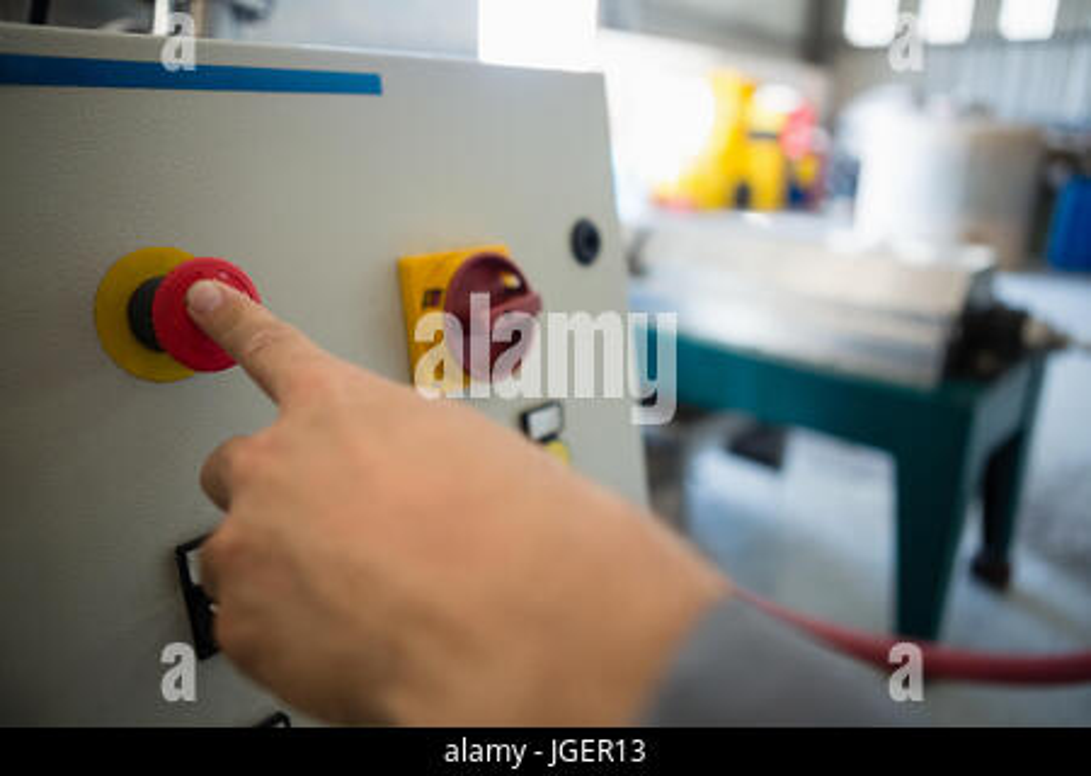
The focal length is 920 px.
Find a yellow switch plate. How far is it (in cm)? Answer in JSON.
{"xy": [432, 299], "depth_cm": 43.3}
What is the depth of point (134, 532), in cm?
36.2
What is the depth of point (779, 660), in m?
0.233
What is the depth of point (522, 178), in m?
0.482
